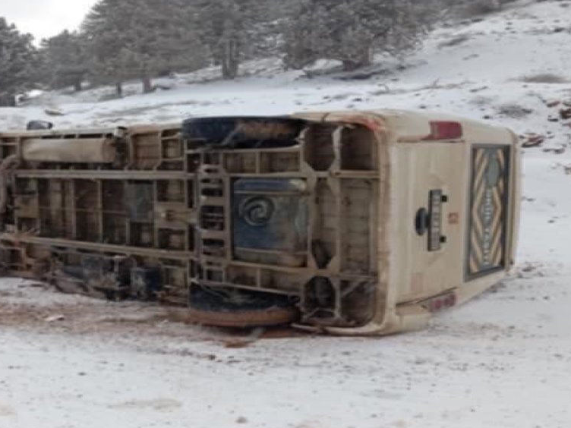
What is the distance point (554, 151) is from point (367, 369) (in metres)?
12.3

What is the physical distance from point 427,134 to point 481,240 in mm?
1642

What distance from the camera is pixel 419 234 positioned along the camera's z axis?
6561mm

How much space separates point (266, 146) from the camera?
685 centimetres

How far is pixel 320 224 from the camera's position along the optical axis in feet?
21.7

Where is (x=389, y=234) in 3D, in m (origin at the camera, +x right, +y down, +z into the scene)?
(0.80, 0.16, 6.11)

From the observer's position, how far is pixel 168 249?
25.9 ft

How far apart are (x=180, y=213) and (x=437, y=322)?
2660 mm

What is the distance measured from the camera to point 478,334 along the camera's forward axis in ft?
21.2

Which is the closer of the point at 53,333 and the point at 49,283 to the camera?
the point at 53,333

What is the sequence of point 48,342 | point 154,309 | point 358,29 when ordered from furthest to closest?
point 358,29 → point 154,309 → point 48,342

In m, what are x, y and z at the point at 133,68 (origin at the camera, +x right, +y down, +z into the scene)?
(-6.85, -6.55, 34.62)

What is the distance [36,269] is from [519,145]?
568cm

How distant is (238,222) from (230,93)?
76.2 ft

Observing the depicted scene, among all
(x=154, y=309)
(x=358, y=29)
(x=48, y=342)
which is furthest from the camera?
(x=358, y=29)

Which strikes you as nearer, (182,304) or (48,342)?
(48,342)

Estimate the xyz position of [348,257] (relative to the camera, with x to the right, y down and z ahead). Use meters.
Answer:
(0.52, 0.36, 6.50)

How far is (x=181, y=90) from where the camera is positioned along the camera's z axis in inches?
1334

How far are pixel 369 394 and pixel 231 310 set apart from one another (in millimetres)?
1957

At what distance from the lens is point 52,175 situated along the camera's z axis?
880 centimetres

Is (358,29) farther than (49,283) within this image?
Yes

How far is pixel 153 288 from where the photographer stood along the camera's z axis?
311 inches

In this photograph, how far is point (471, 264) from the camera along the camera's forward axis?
24.8ft
